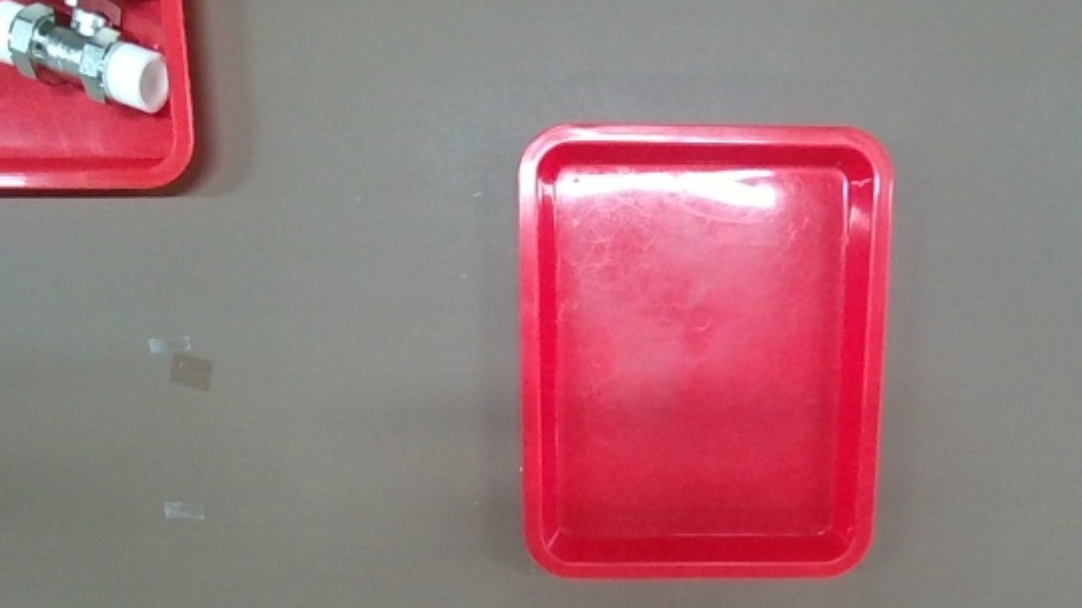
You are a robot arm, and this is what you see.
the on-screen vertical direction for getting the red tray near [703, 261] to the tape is down
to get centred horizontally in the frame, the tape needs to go right.
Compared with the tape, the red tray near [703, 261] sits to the right in the photo.
